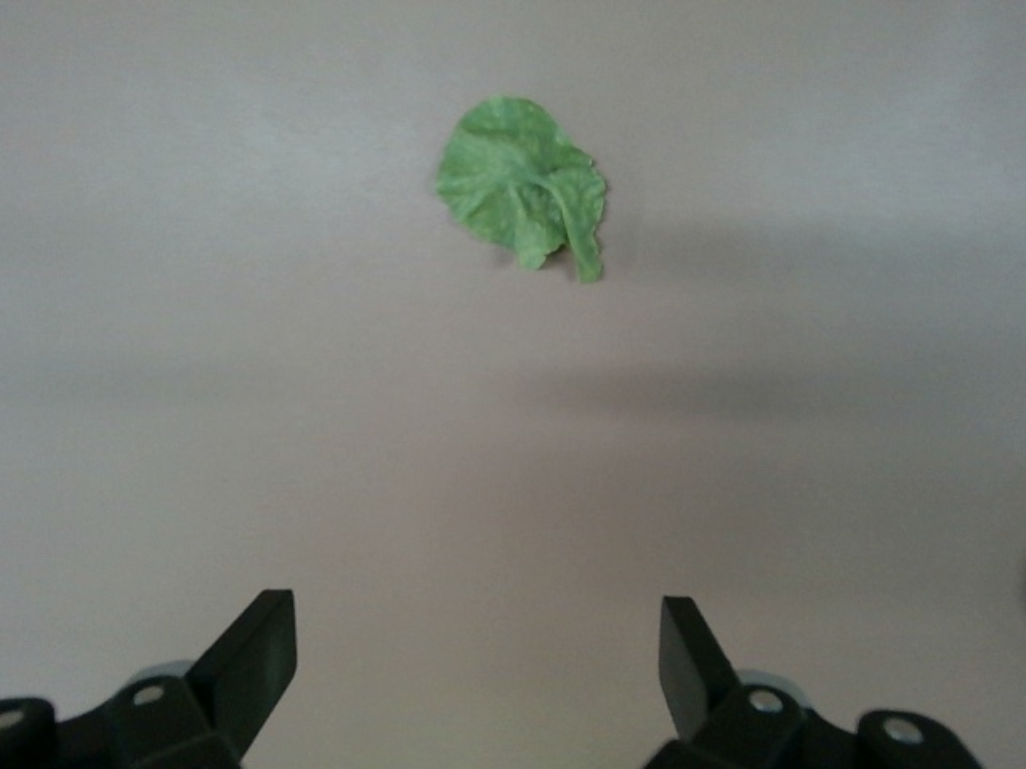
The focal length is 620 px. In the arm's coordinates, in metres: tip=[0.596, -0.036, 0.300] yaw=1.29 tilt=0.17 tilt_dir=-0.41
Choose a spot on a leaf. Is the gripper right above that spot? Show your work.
Leaf: pixel (525, 191)
Where the gripper would land: (512, 368)
Offset right in the picture: about 0.012 m
Offset up in the picture: about 0.125 m
Picture right, in the arm's axes = (cos(yaw), sin(yaw)) = (cos(1.29), sin(1.29)) = (0.277, 0.961)
Picture up, in the arm's axes = (-sin(yaw), cos(yaw)) = (-0.961, 0.277)
Move = offset right * picture right + offset up * picture up = 0.012 * (0.277, 0.961) + 0.125 * (-0.961, 0.277) = (-0.117, 0.046) m
Target = tip + move = (0.596, -0.036) + (-0.117, 0.046) = (0.479, 0.010) m
Distance to move = sqrt((-0.117)^2 + 0.046^2) = 0.126 m
Lined up (within 0.02 m)? 0.126 >= 0.02, so no
